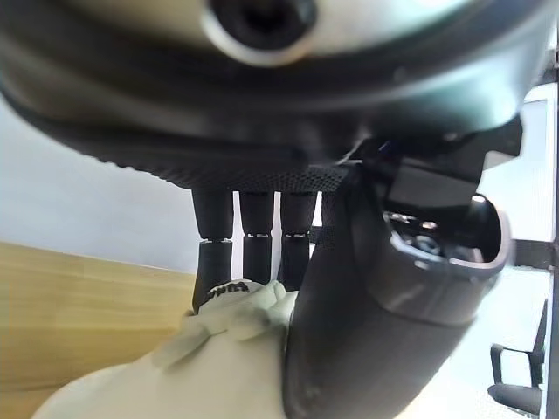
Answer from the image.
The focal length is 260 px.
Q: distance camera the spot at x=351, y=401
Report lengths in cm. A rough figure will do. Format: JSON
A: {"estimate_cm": 7}
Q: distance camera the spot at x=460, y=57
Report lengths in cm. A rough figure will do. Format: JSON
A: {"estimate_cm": 4}
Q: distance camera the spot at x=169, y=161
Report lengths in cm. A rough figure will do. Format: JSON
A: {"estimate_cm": 6}
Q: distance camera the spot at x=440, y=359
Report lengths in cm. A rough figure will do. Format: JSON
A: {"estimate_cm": 6}
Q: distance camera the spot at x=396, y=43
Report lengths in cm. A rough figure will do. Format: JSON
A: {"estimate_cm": 4}
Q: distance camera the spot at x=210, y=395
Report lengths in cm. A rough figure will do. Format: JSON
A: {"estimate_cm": 8}
